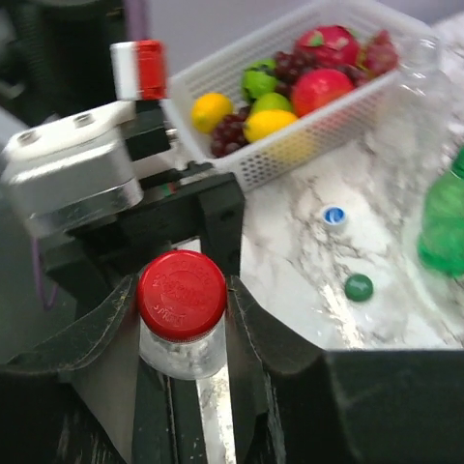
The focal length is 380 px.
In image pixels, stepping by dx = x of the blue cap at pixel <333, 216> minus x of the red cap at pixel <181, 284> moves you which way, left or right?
Right
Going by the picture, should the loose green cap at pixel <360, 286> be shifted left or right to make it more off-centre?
Right
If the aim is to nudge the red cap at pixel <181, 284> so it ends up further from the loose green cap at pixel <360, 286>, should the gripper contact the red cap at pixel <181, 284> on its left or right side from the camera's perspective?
Right
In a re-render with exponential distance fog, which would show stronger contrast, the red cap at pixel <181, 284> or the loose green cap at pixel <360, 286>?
The red cap
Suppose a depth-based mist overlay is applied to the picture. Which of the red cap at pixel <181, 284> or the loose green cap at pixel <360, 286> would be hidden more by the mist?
The loose green cap
